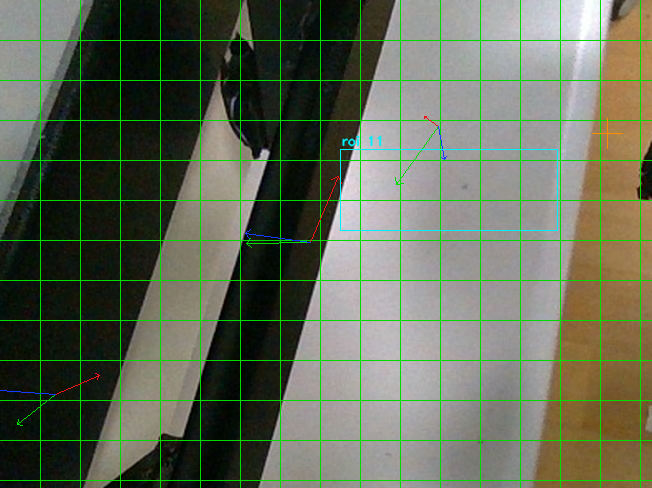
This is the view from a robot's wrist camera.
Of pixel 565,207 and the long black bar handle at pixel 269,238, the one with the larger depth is pixel 565,207.
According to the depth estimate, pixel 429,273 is 24.8 centimetres from the camera.
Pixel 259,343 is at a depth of 8.7 centimetres.
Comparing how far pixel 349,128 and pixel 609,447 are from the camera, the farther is pixel 609,447.
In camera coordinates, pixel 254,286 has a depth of 8.8 centimetres.
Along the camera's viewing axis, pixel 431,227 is 25.4 centimetres out.
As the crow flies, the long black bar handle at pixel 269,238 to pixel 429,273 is 16.7 centimetres.
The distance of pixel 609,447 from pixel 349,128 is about 86.5 centimetres.
